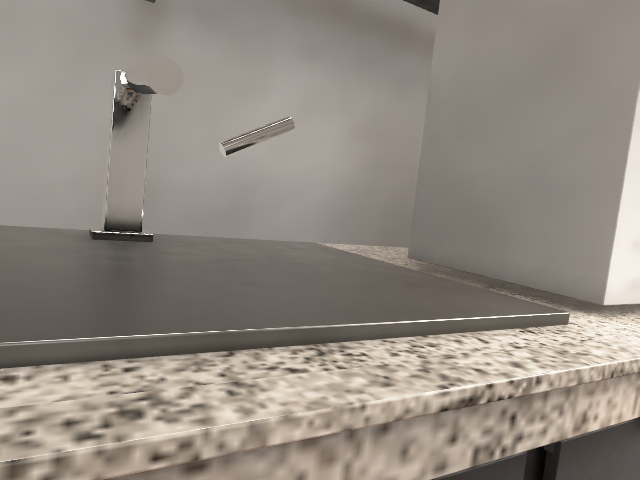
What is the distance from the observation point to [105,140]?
940mm

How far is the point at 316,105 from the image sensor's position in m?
1.173

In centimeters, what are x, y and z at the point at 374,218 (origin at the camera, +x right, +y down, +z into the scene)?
(16.0, -6.3, 131.5)

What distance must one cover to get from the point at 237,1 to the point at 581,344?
101.6 cm

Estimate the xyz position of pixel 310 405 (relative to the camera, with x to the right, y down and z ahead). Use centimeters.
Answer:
(-0.4, 7.3, 19.8)

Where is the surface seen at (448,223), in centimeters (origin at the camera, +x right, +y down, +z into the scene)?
(21.4, -2.7, 74.5)

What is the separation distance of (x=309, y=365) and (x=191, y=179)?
2.794 feet

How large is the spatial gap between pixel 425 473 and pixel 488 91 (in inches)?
23.40

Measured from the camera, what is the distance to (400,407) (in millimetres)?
218

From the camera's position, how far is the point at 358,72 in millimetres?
1224

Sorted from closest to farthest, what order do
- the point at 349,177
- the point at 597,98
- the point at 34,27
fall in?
the point at 597,98
the point at 34,27
the point at 349,177

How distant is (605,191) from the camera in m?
0.533

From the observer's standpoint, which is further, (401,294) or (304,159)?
(304,159)

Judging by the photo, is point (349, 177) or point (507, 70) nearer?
point (507, 70)

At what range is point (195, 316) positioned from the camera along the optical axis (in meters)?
0.298

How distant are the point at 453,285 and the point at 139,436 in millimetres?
456

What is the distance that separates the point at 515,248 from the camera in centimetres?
63.3

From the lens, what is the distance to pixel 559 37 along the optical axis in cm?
59.2

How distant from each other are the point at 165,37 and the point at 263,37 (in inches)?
9.13

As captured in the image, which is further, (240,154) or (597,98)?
(240,154)

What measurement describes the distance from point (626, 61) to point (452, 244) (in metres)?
0.334

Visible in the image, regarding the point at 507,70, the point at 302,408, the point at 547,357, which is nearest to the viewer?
the point at 302,408

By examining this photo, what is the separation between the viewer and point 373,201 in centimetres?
130.5
